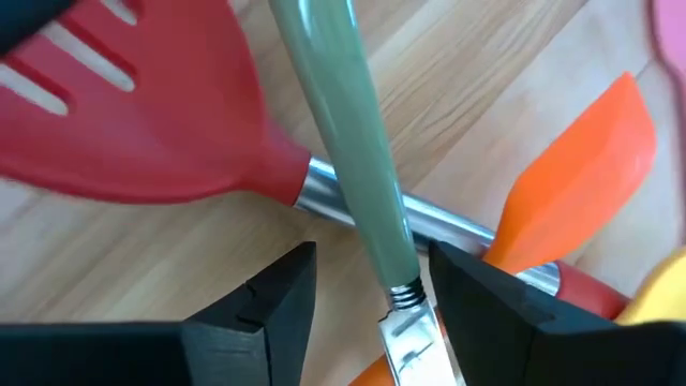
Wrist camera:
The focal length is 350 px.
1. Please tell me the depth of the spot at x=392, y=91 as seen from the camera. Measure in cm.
Roughly 11.5 centimetres.
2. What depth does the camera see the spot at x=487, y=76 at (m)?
The depth is 0.127 metres.
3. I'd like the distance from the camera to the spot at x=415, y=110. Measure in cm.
The depth is 11.9 centimetres.
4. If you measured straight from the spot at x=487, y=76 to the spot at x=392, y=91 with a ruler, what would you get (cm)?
About 4.0 centimetres.
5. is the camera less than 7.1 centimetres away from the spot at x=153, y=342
Yes
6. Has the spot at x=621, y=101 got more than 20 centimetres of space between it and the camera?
No
